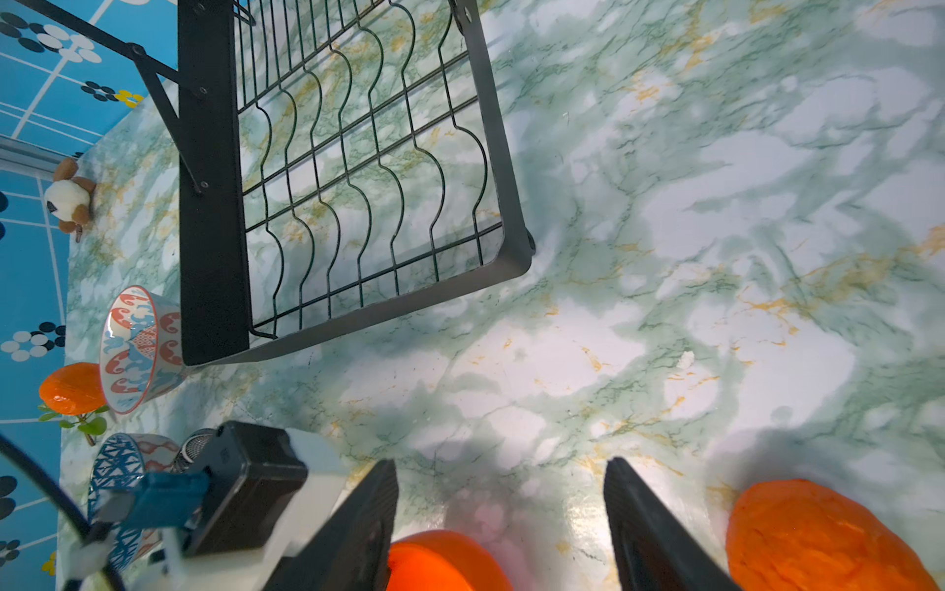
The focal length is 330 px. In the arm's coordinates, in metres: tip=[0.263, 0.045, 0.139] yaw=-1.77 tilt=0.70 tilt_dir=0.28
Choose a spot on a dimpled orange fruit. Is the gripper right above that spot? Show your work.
Dimpled orange fruit: pixel (817, 538)
Where the gripper would land: (564, 403)
Gap right in the picture ≈ 0.100 m
Gap up in the picture ≈ -0.031 m
Picture right, in the arm's axes = (cos(yaw), sin(yaw)) = (cos(-1.77), sin(-1.77)) = (-0.198, -0.980)
Picture up, in the arm's axes = (-sin(yaw), cos(yaw)) = (0.980, -0.198)
Move = gap right · picture right + gap up · picture up = 0.100 · (-0.198, -0.980) + (-0.031) · (0.980, -0.198) = (-0.050, -0.092) m
Target = tip + move = (0.263, 0.045) + (-0.050, -0.092) = (0.213, -0.047) m
Length of the move = √((-0.050)² + (-0.092)²) = 0.105 m
Lined up (within 0.02 m)? 0.105 ≥ 0.02, so no
